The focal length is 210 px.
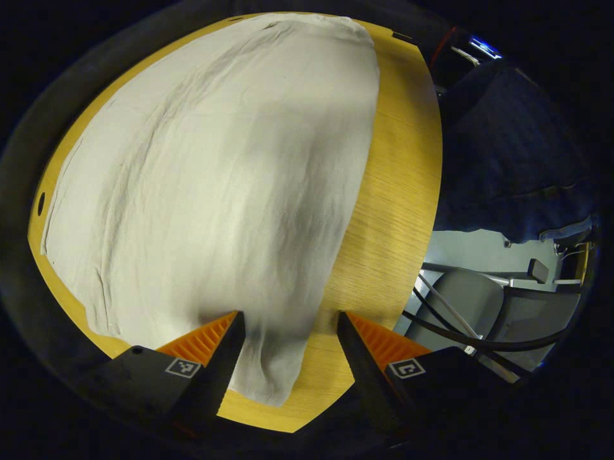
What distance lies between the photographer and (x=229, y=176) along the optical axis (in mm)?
137

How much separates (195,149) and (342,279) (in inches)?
6.42

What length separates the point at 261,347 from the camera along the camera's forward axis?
0.454 feet

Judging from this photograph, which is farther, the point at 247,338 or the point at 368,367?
the point at 247,338

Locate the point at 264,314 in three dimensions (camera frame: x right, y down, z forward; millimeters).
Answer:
(-31, 71, 138)

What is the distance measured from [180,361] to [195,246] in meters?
0.095

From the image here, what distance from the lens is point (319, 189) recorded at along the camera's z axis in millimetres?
141

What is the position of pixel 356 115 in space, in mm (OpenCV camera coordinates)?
(44, -111, 146)

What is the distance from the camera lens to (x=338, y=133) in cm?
14.3

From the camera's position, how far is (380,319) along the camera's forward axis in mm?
147

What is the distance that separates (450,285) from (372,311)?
0.526 metres

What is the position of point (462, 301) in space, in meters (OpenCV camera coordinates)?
(0.514, 0.256, 0.486)

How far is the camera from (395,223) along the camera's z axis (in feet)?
0.480

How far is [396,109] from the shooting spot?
0.483ft

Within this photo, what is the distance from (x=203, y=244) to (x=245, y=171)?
68 millimetres

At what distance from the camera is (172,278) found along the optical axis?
0.131 meters

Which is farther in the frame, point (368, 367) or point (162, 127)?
point (162, 127)

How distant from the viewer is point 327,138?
0.467ft

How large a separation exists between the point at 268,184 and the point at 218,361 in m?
0.132

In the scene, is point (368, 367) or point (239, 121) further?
point (239, 121)

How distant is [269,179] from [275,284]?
0.278 feet
